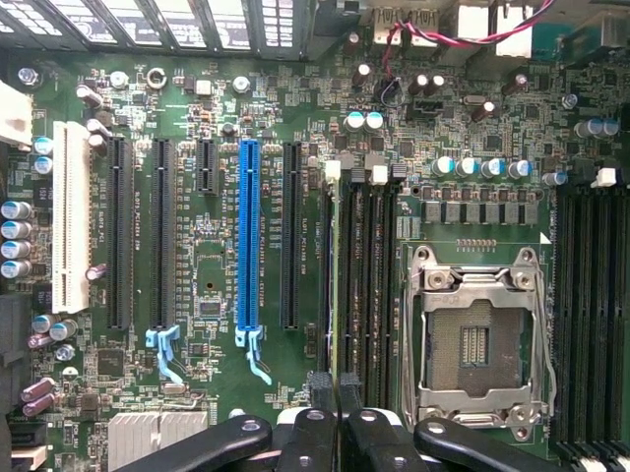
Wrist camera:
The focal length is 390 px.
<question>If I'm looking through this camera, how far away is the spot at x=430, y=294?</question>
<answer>It's 0.194 metres away.</answer>
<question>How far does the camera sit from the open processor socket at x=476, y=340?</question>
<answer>0.201 metres.</answer>
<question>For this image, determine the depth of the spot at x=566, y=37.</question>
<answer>The camera is 0.198 metres from the spot at x=566, y=37.</answer>
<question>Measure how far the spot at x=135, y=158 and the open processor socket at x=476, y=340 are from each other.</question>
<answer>They're about 0.196 metres apart.</answer>
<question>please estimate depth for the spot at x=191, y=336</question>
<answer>The spot at x=191, y=336 sits about 0.193 metres away.</answer>
